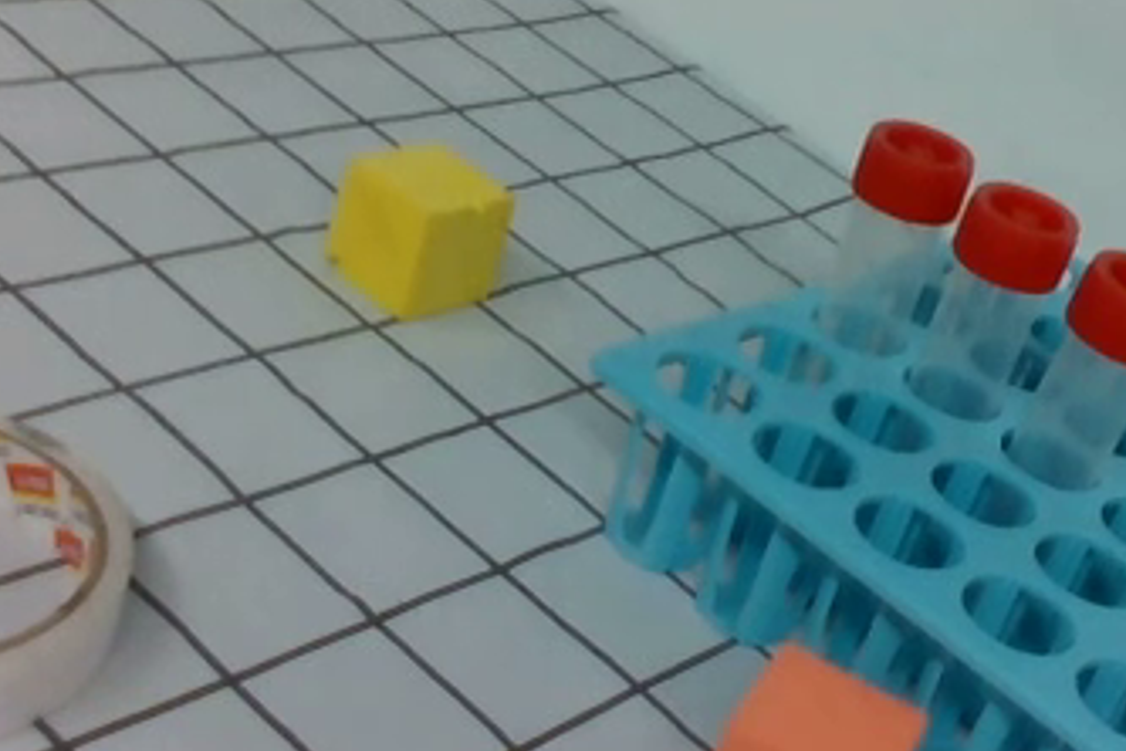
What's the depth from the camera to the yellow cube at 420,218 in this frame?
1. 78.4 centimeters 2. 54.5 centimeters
2.
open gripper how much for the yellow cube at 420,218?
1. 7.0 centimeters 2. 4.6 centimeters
2.
